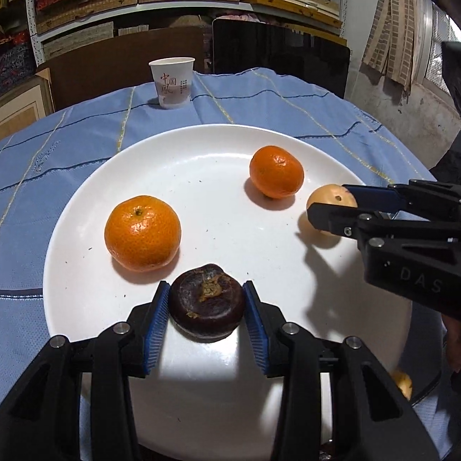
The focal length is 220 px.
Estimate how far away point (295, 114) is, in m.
0.31
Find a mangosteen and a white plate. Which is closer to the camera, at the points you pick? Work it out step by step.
Mangosteen: at (206, 303), depth ~ 10.5 cm
White plate: at (208, 149), depth ~ 20.0 cm
Compare the depths: 10.5 < 20.0
Closer: mangosteen
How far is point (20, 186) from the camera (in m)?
0.21
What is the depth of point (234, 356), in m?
0.11
